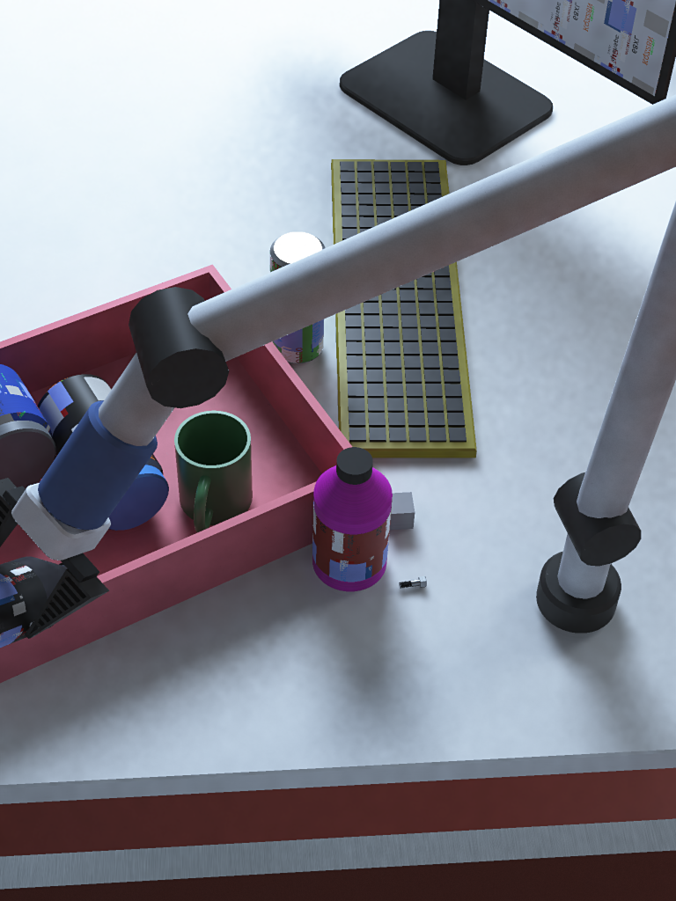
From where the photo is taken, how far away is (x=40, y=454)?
1336 millimetres

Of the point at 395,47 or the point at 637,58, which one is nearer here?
the point at 637,58

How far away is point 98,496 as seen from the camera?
3.297 feet

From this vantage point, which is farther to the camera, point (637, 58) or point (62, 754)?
point (637, 58)

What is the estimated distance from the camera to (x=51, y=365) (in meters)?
1.452

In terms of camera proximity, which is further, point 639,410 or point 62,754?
point 62,754

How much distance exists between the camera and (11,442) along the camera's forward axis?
4.289 feet

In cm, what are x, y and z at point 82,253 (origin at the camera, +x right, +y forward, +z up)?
(-27.3, 159.9, 21.0)

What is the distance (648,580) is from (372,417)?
0.301 metres

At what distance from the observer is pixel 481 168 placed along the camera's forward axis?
1709mm

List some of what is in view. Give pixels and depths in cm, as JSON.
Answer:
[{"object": "monitor", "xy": [489, 98], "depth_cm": 177.9}, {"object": "bottle", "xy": [351, 523], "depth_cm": 124.8}]

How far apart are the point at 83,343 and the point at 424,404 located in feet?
1.104

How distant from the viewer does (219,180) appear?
168.4cm

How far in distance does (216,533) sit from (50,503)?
0.892 ft

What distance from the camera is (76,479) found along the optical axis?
0.999m

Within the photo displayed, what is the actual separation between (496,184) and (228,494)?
0.493m

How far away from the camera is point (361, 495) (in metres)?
1.244

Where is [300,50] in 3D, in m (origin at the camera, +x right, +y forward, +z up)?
(-0.046, 1.850, 0.494)
